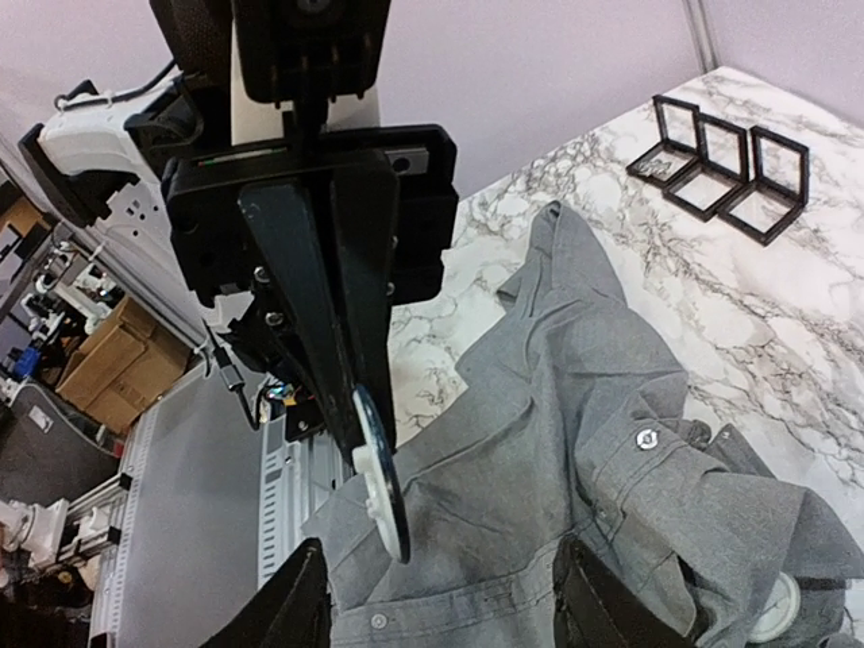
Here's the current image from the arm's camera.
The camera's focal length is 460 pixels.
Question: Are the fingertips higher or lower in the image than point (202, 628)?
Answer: The fingertips are higher in the image.

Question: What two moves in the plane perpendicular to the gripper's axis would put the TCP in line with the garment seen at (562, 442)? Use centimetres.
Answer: Move the gripper 9.0cm to the right and 11.9cm down.

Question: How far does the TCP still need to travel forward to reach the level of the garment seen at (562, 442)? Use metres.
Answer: 0.182m forward.

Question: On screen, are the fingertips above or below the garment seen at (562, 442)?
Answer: The fingertips appear below the garment seen at (562, 442) in the frame.

